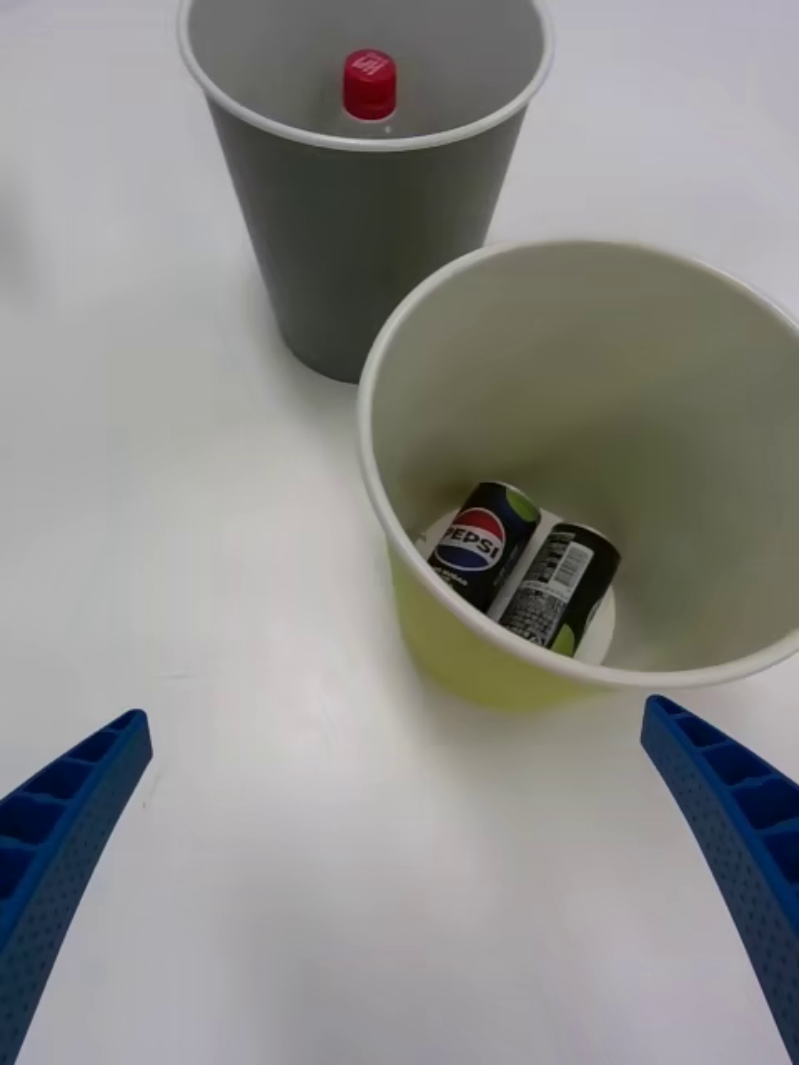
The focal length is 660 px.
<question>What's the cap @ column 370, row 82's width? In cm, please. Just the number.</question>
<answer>2.9</answer>
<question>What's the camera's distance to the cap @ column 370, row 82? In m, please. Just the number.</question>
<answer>0.361</answer>
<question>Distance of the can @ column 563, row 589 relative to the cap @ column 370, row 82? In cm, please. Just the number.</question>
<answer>31.0</answer>
